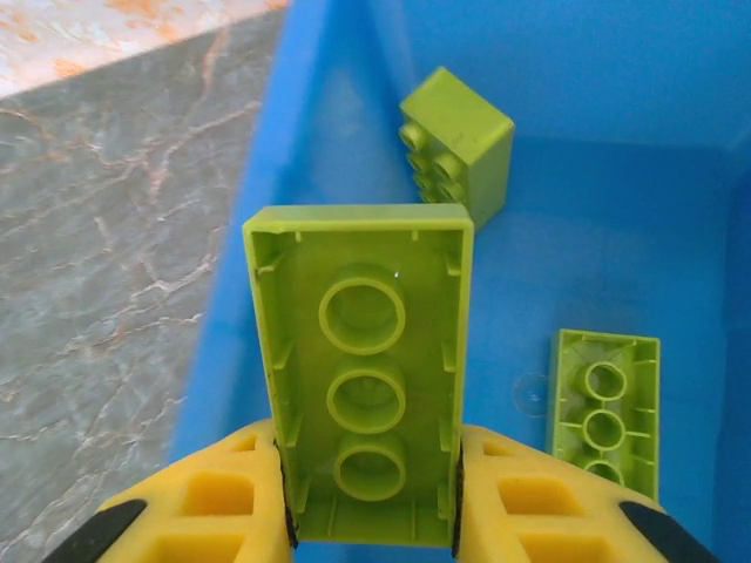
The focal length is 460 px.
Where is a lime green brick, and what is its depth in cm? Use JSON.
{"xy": [360, 286], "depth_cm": 7.4}
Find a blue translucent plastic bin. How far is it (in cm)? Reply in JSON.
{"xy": [622, 229], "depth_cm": 18.4}
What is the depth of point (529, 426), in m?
0.17
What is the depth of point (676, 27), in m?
0.13
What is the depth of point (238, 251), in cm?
9.6
